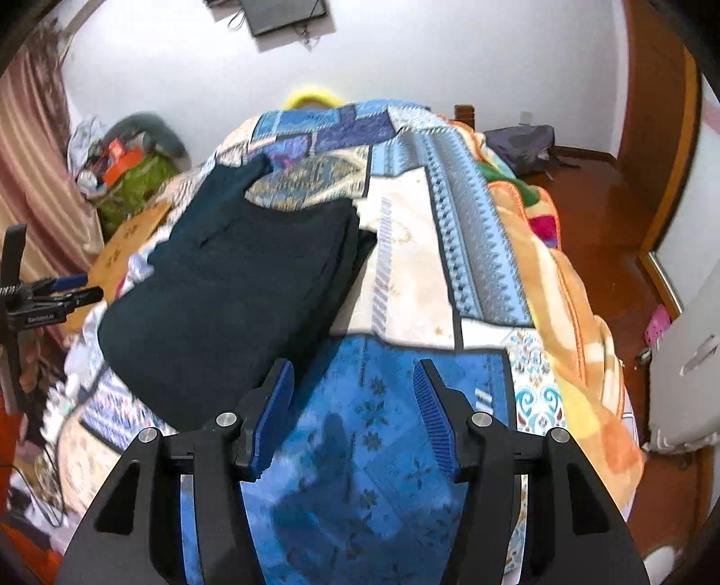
Input: What's the camera depth reading for the spot at (397, 281)?
Output: around 0.24 metres
Input: Give the depth of the orange blanket near (571, 315) relative to the camera.
Output: around 0.22 metres
Input: From the viewpoint of this shot, is the spot at (215, 426) under 0.03 metres away?
Output: no
Input: how much behind the blue patchwork bedspread near (360, 449) is the spot at (543, 109)
Output: around 0.95 metres
Input: How far does the orange blanket near (571, 315) sit from the spot at (543, 109)?
Output: around 1.74 metres
Input: Camera-wise, the spot at (510, 278) or the spot at (299, 303), which is closer?
Output: the spot at (299, 303)
Input: In terms of depth, which comes first from the camera: the spot at (232, 265) or the spot at (208, 382)?
Output: the spot at (208, 382)
